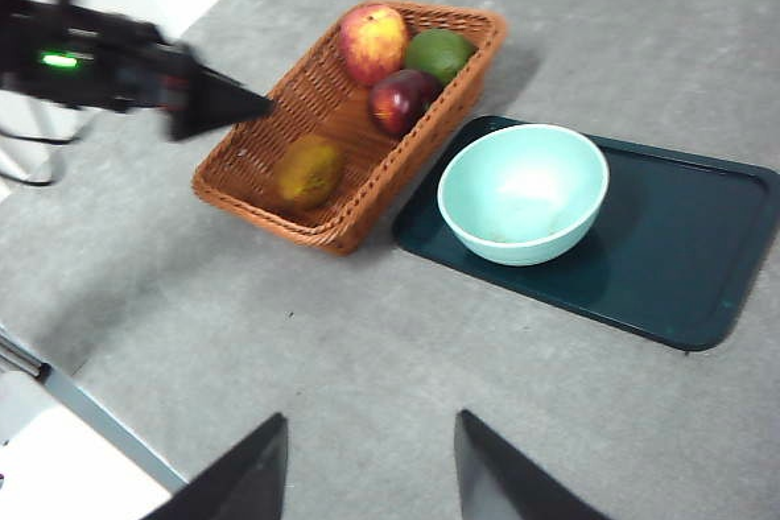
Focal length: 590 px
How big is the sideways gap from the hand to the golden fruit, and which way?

left 5.2cm

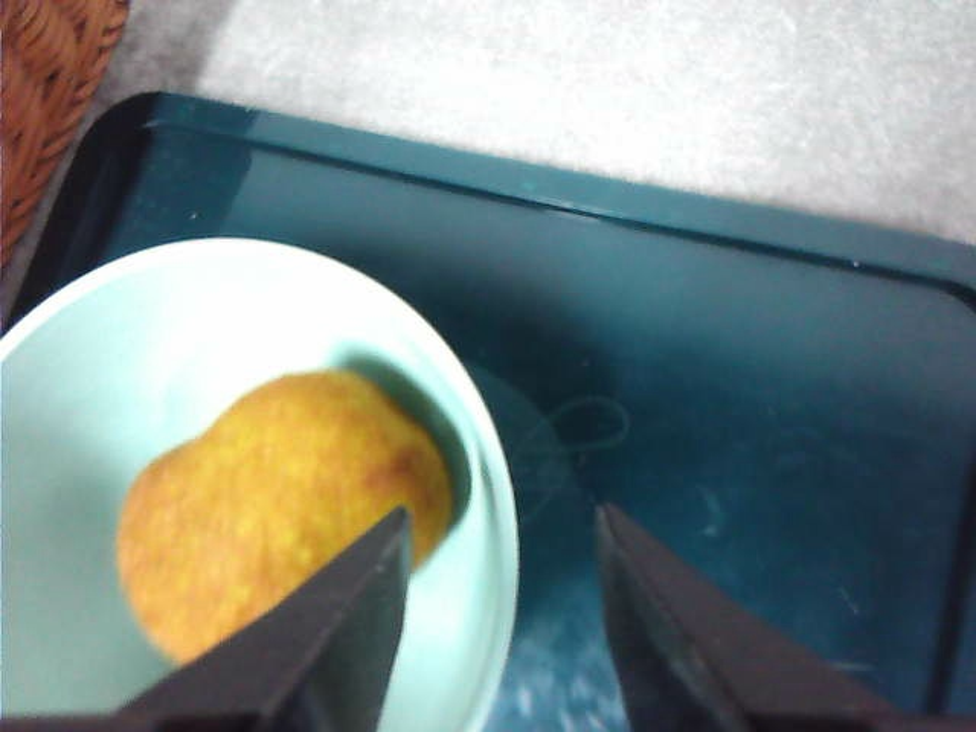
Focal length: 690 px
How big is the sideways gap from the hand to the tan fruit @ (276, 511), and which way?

left 4.5cm

